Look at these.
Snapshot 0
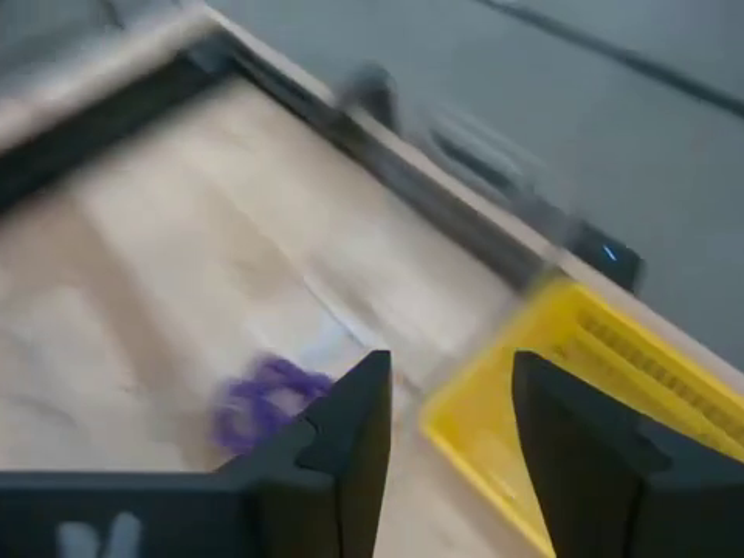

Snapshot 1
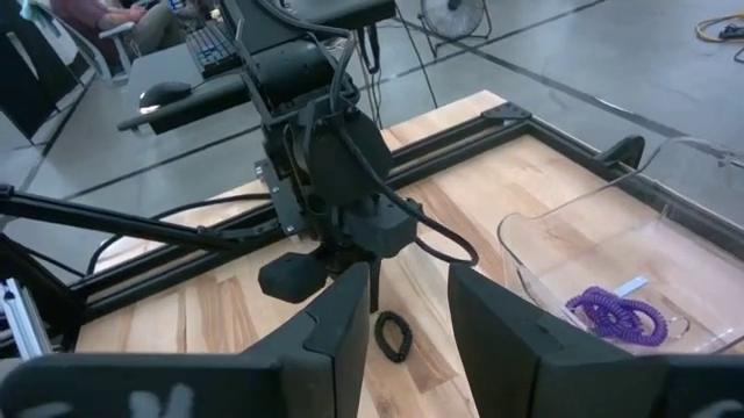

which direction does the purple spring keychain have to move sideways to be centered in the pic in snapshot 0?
right
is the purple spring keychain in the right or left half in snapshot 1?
right
